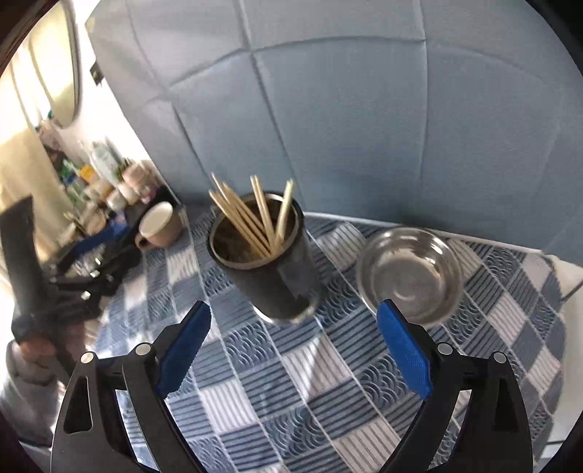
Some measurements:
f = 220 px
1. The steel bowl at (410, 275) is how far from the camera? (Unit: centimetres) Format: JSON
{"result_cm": 31.2}
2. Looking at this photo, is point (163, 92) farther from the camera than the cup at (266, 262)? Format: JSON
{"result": true}
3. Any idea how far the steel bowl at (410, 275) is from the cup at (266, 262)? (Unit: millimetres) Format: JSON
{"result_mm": 238}
